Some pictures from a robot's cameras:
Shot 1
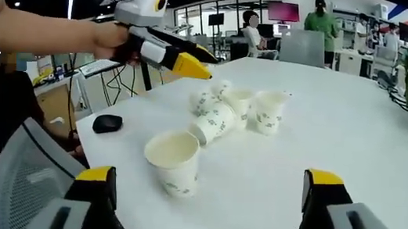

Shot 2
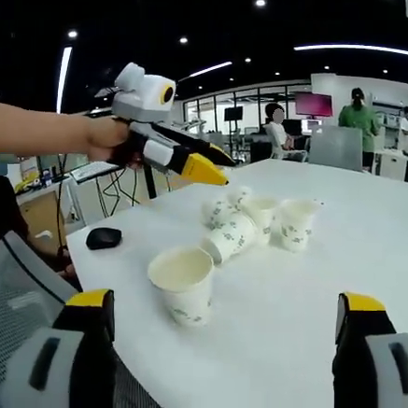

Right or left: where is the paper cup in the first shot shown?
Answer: right
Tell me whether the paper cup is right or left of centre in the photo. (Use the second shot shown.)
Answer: right
